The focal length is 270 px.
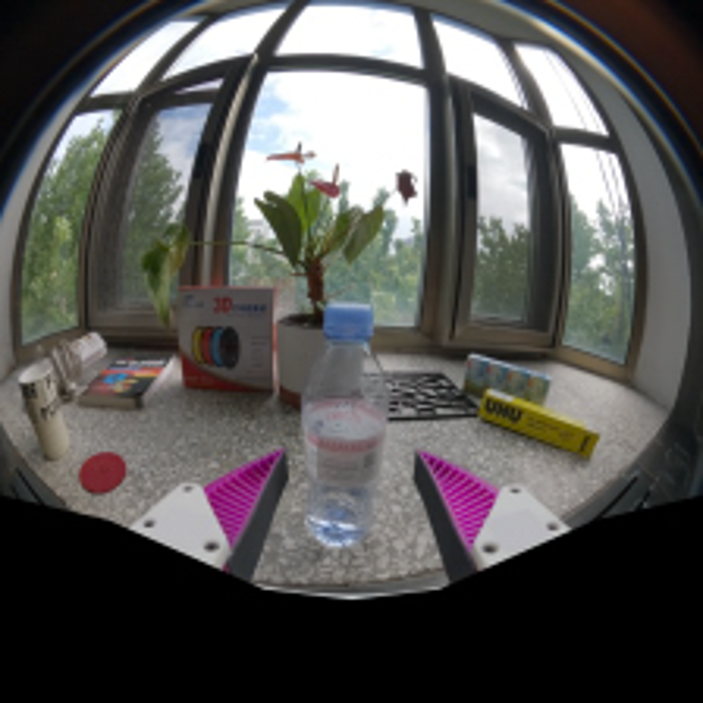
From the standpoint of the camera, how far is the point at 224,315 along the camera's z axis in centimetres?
48.0

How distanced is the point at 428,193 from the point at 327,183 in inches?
20.94

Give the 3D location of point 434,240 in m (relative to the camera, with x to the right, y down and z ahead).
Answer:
(0.271, -0.363, 0.822)

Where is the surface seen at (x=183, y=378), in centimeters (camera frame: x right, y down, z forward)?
(-35.9, 5.9, 50.5)

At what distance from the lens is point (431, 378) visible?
0.67 metres

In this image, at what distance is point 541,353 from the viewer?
0.96m

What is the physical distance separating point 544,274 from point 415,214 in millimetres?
591

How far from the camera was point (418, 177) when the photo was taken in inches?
30.85

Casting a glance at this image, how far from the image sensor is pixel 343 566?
0.19m

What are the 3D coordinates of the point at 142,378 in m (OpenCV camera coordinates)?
(-0.454, 0.060, 0.463)

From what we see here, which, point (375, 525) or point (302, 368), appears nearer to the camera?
point (375, 525)

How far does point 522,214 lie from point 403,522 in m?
1.12

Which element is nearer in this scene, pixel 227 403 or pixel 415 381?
pixel 227 403

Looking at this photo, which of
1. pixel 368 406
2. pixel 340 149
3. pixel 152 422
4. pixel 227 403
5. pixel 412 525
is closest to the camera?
pixel 368 406

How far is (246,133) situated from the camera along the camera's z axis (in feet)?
2.10

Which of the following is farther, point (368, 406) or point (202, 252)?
point (202, 252)

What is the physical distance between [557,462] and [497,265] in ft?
2.54

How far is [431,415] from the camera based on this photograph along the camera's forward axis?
48.0cm

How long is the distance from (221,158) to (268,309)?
1.880ft

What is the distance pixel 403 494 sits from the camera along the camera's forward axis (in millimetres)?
288

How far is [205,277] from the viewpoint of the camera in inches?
27.74

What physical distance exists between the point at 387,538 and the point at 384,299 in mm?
752

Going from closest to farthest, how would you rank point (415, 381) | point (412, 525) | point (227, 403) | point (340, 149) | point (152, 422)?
1. point (412, 525)
2. point (152, 422)
3. point (227, 403)
4. point (415, 381)
5. point (340, 149)
